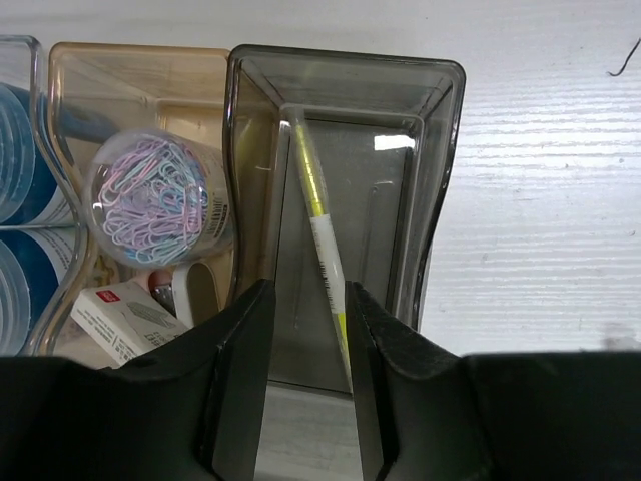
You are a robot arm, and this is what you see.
Which is closer to the camera if you compare point x=291, y=161 and point x=433, y=85?

Point x=433, y=85

Can you tell me whether point x=612, y=73 or point x=347, y=61 is closer to the camera?

Point x=347, y=61

Is point x=170, y=124 or point x=414, y=252 the nearer one?

Point x=414, y=252

For this image, is point x=288, y=222 less than 39 cm away from the camera?

Yes

